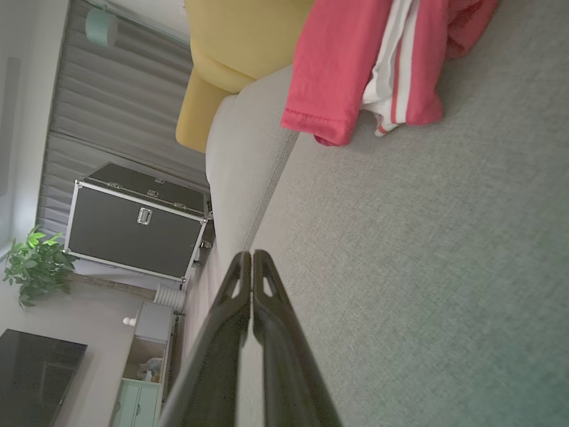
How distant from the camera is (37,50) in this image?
2.769 metres

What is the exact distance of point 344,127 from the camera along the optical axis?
0.218m

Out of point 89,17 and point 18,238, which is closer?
point 89,17

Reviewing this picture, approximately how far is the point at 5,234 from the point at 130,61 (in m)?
2.618

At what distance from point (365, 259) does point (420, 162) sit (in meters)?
0.066

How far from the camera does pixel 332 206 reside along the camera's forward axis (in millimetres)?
247

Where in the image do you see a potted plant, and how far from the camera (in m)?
(35,273), 2.643 m

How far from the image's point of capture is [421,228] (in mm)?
166

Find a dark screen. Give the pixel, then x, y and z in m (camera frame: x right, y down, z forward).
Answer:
[11,379], at (-2.095, 1.276, 1.862)

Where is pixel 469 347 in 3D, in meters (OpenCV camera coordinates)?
(0.078, 0.057, 0.126)

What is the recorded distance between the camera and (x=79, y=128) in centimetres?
312.9

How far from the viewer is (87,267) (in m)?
3.245

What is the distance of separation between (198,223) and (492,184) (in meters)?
2.695

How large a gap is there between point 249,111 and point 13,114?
3407 mm

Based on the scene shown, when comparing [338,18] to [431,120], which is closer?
[431,120]

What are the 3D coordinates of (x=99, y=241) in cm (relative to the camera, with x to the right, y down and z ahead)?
(-169.7, 25.2, 248.3)

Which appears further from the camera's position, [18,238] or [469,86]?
[18,238]

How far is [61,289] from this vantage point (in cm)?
293.8

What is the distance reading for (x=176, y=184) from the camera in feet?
11.161
